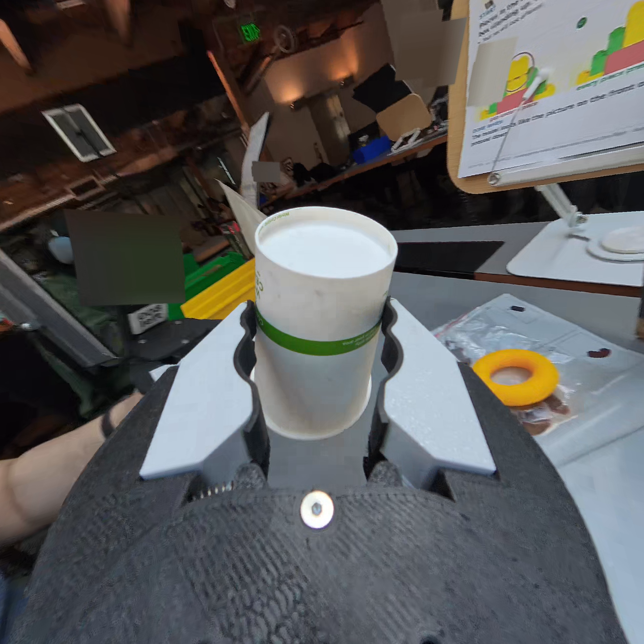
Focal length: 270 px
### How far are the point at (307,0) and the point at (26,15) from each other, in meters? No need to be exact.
4.11 meters

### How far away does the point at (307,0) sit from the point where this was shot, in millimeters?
4694 millimeters

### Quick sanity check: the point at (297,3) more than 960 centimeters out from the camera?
No

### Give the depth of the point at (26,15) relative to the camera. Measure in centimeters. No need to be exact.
298 centimeters

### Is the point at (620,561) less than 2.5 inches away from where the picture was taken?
No

